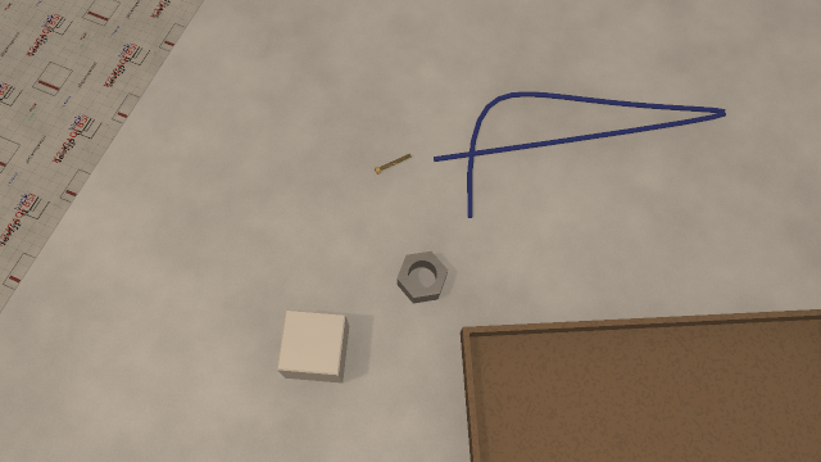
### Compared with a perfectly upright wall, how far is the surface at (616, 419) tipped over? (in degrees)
90

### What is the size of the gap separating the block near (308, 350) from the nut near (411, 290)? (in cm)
3.7

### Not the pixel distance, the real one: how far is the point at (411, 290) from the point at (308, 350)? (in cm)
6.8

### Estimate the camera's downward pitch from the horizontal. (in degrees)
70

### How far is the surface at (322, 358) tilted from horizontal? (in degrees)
0

